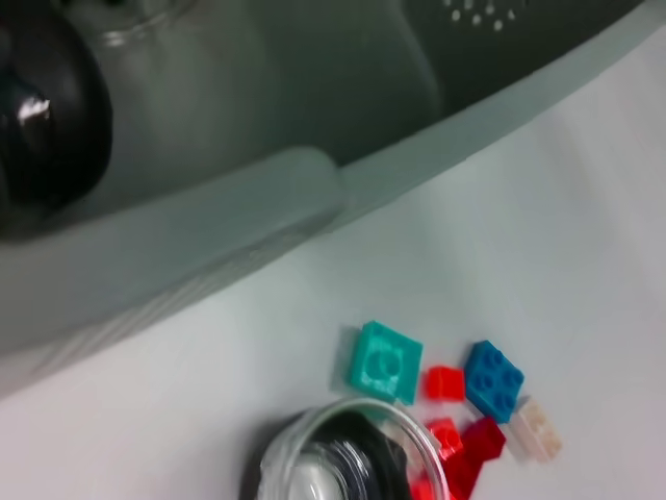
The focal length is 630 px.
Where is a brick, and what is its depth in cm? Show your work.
Position in the image: (385, 359)
Edges: (352, 352), (419, 373)
Span in pixels = √((419 - 352)² + (373 - 352)²) = 70 px
Real span ≈ 3.5 cm
Depth = focal length × real span / span in pixels = 630 × 3.5 / 70 = 31.5 cm
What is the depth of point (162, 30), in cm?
30.1
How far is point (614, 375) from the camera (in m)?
0.403
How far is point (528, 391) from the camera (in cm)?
35.9
